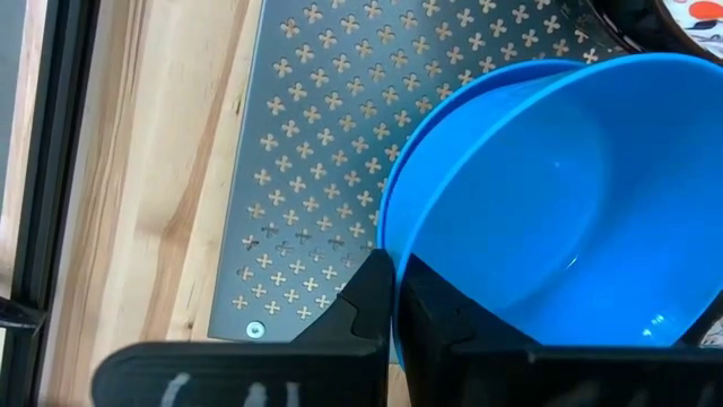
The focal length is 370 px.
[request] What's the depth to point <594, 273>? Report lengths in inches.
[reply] 5.7in
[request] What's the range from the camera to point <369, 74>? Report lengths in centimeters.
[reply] 15.9cm
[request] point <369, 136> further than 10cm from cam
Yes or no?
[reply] yes
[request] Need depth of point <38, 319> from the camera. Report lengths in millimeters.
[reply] 285mm
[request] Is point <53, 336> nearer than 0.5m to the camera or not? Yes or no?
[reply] yes
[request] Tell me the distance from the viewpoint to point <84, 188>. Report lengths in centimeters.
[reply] 28.5cm
